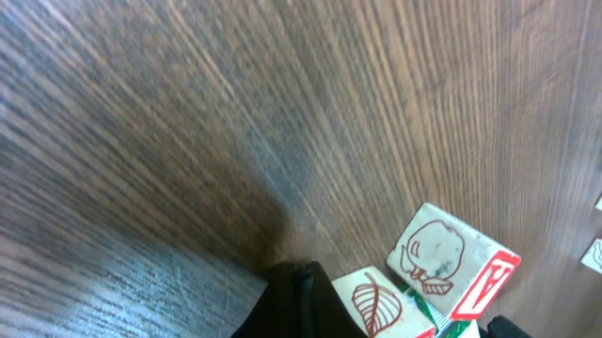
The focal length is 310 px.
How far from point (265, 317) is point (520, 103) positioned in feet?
0.424

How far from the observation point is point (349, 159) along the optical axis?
89 mm

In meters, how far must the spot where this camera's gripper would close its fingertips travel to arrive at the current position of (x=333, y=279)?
0.020

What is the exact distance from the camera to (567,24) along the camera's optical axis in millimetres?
117

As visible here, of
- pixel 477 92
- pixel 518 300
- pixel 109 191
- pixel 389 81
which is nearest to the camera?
pixel 109 191

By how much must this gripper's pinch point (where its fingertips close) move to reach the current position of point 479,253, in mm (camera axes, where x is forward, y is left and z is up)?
(4, -59, 6)

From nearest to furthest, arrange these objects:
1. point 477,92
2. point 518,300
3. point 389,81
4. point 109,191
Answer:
point 109,191, point 389,81, point 477,92, point 518,300

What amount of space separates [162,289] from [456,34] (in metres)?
0.107

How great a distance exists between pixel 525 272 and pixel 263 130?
259mm

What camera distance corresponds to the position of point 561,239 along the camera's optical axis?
245mm

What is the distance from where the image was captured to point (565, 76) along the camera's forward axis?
0.439ft

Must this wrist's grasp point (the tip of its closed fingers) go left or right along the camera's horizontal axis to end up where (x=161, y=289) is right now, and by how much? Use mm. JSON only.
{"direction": "left", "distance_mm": 34}

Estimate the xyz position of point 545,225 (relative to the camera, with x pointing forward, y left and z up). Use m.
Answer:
(0.210, -0.169, -0.039)

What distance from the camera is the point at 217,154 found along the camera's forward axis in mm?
68

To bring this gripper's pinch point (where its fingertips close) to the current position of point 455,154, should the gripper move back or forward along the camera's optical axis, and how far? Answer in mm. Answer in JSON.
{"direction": "forward", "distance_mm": 20}

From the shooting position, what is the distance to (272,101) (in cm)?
6.9

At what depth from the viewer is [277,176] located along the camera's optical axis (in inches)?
3.08

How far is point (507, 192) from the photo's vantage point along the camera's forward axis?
0.154 metres

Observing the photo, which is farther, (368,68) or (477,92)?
(477,92)

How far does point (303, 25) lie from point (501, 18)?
7.3 cm

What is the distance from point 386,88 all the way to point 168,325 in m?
0.087

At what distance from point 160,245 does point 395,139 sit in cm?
7.2

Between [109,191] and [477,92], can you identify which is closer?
[109,191]

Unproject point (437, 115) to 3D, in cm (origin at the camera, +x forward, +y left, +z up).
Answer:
(10.0, -4.5, 1.8)

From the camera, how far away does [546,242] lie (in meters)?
0.228

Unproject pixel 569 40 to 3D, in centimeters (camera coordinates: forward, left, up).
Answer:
(12.3, -10.9, 5.3)
